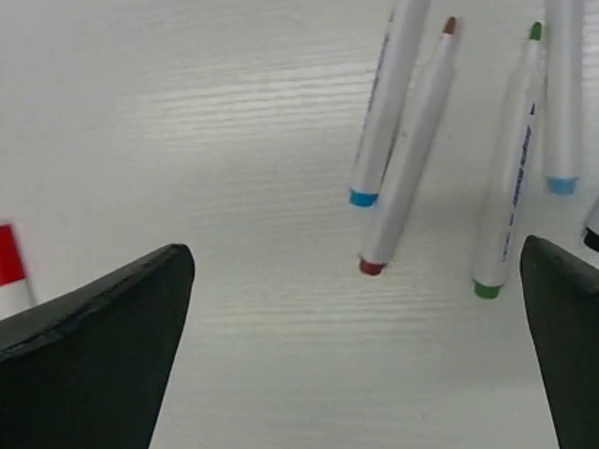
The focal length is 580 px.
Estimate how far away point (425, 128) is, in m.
0.24
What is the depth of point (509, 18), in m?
0.23
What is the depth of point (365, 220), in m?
0.25
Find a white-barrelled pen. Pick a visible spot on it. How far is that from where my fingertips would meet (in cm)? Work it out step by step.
Where the fingertips would meet: at (354, 254), depth ≈ 14.9 cm
White-barrelled pen: at (428, 96), depth ≈ 24.0 cm
Forward = object depth - fingertip depth = 24.0 - 14.9 = 9.1 cm
Right of the fingertips ≈ 2.7 cm
Down from the fingertips ≈ -5.4 cm
Distance = √(forward² + right² + down²) = √(9.1² + 2.7² + (-5.4)²) = 10.9 cm
